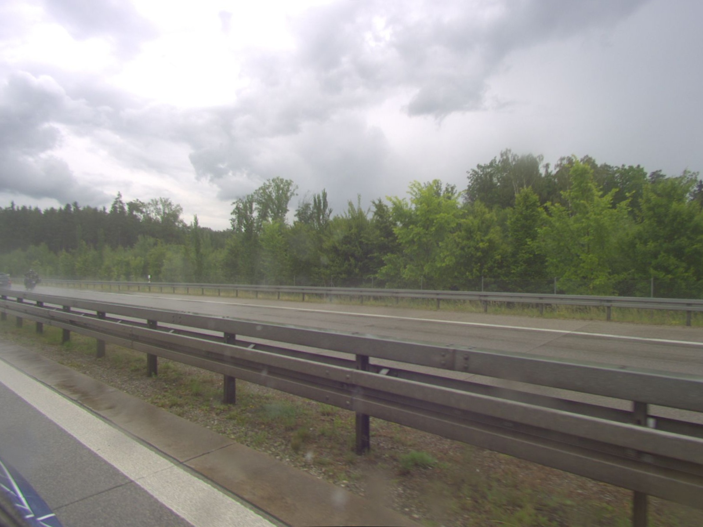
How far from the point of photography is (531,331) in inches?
460

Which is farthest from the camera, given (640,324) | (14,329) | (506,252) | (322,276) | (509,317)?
(322,276)

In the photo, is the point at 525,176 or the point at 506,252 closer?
the point at 506,252

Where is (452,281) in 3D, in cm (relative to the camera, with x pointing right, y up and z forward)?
(461, -78, 1993)

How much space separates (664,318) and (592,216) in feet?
14.7

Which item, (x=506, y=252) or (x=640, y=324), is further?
(x=506, y=252)

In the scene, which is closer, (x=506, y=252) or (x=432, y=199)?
(x=506, y=252)

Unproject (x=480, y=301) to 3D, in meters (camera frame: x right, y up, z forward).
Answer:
(4.74, -1.36, 16.02)

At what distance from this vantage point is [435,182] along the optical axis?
21.0m

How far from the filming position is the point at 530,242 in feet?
59.4

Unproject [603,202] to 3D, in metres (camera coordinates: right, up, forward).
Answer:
(9.43, 2.20, 16.24)

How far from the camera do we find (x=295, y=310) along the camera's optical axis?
18.4m

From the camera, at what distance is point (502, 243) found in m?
19.2

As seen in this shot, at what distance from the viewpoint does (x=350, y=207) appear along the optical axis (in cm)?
2452

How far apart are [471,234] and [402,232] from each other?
3.42 metres

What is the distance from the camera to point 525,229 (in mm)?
18554

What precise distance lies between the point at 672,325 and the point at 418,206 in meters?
11.7

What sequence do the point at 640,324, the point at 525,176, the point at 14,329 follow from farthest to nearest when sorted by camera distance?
the point at 525,176 → the point at 640,324 → the point at 14,329

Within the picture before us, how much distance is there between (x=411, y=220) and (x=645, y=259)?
1018 centimetres

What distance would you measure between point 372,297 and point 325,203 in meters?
9.45

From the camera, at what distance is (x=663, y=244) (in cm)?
1482

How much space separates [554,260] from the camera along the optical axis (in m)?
17.5

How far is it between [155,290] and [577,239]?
3420 centimetres
